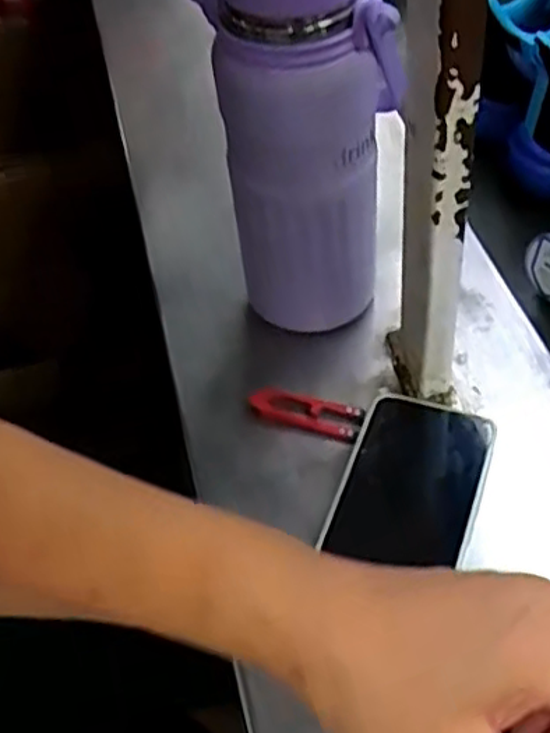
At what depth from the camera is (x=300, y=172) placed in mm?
438

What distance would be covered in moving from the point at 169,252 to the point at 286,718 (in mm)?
470

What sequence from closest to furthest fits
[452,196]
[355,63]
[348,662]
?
[348,662]
[452,196]
[355,63]

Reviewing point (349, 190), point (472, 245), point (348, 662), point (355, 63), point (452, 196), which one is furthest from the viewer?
point (472, 245)

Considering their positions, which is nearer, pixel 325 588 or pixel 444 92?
pixel 325 588

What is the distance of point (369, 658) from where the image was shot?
0.223 m

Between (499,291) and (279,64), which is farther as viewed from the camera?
(499,291)

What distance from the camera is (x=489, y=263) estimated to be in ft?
1.746

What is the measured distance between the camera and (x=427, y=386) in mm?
484

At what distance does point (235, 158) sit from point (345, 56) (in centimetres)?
8.3

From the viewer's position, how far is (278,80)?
407 mm

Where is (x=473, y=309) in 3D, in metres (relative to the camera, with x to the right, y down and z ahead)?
(0.134, -0.039, 0.537)

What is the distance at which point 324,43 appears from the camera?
397 mm

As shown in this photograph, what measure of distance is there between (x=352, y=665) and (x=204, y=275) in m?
0.397

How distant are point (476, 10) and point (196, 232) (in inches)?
16.95

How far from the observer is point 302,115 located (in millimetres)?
419

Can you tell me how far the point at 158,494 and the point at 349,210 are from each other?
9.49 inches

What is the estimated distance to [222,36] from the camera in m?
0.413

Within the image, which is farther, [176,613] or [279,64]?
[279,64]

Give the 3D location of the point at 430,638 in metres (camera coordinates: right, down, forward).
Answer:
(0.043, 0.076, 0.222)

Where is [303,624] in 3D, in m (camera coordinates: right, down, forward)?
(0.008, 0.073, 0.229)

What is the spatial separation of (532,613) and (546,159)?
0.498m

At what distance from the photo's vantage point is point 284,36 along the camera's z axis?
395mm
